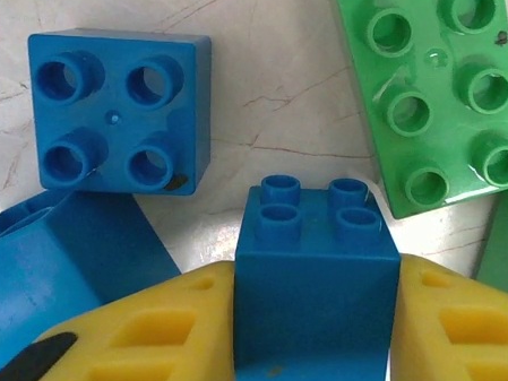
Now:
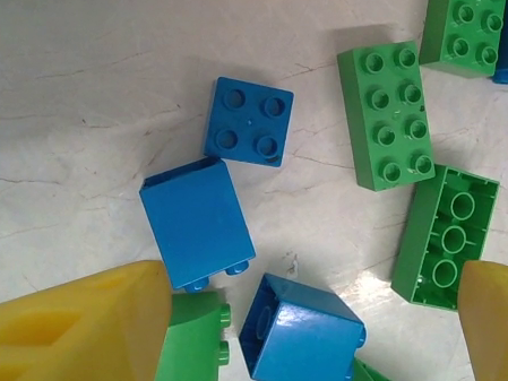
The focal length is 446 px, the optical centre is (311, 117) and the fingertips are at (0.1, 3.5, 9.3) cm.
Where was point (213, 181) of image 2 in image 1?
[26, 261]
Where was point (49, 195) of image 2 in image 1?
out of view
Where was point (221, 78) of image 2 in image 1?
[37, 38]
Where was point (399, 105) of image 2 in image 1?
[441, 39]
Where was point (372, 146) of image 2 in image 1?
[380, 134]
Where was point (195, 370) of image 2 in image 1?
out of view
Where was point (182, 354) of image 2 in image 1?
out of view
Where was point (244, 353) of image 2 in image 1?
out of view
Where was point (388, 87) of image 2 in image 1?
[408, 0]
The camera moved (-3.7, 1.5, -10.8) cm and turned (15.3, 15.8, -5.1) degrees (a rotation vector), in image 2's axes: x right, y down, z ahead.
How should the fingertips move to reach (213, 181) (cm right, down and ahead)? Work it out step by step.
Match in image 1: (26, 261)
Lens distortion: small
Without the rotation = (26, 261) rotated by (-15.3, -15.8, 5.1) degrees = (-290, 434)
Parallax in x = -290 - 213 = -503 px
Pixels from centre = -290 - 311 = -601 px
Depth = (focal length × move right - pixels from centre × move ahead) / parallax = (446 × (-3.7) - (-601) × (-10.8)) / (-503) = (-1650.2 - 6490.8) / (-503) = -8141 / (-503) = 16.2 cm
Right of the camera = (x - centre x) × depth / focal length = (213 - 311) × 16.2 / 446 = -3.6 cm
Down from the camera = (y - centre y) × depth / focal length = (181 - 117) × 16.2 / 446 = 2.3 cm
Offset = (right, down, depth) - fingertips = (-3.6, 2.3, 16.2) - (0.1, 3.5, 9.3) = (-3.7, -1.2, 6.9) cm
Is that point where the fingertips would close? no
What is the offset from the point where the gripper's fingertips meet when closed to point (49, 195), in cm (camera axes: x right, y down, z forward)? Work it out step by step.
Match in image 1: out of view, so can't triangulate
Depth by eye ≈ 17.3 cm
Right of the camera = (x - centre x) × depth / focal length = (49 - 311) × 17.3 / 446 = -10.2 cm
Down from the camera = (y - centre y) × depth / focal length = (195 - 117) × 17.3 / 446 = 3.0 cm
Offset = (right, down, depth) - fingertips = (-10.2, 3.0, 17.3) - (0.1, 3.5, 9.3) = (-10.3, -0.5, 8.0) cm
Is that point where the fingertips would close? no
